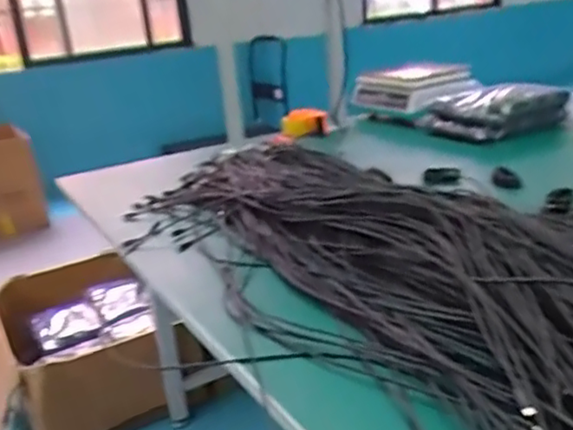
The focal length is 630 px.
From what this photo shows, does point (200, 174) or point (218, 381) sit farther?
point (218, 381)

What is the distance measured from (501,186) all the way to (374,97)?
857mm

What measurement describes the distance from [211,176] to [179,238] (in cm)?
27.4

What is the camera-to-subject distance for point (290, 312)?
0.802 m

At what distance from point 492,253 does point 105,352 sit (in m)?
1.405

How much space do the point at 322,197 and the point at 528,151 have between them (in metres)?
0.707

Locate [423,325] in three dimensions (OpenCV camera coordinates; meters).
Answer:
(0.157, 0.126, 0.718)

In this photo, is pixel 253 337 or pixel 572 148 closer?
pixel 253 337

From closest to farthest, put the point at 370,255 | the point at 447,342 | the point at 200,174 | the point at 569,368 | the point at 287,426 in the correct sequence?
1. the point at 569,368
2. the point at 287,426
3. the point at 447,342
4. the point at 370,255
5. the point at 200,174

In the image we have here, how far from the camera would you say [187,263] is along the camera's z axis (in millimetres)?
1044

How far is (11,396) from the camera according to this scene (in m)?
1.842

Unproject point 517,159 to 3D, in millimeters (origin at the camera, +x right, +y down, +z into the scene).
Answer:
(558, -135, 1510)

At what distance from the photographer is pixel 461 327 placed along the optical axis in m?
0.697

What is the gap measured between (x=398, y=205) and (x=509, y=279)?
279 millimetres

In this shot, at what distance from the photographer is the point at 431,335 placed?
701 mm

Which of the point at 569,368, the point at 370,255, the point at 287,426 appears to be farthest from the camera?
the point at 370,255

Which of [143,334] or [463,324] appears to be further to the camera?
[143,334]

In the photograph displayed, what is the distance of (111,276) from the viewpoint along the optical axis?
255.5cm

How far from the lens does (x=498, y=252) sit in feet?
2.386

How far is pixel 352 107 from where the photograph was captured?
2.086m

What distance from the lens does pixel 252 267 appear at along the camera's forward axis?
3.079 ft

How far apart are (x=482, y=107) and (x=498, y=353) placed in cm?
108.9

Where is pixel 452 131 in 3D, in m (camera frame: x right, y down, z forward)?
(0.438, -0.220, 1.653)
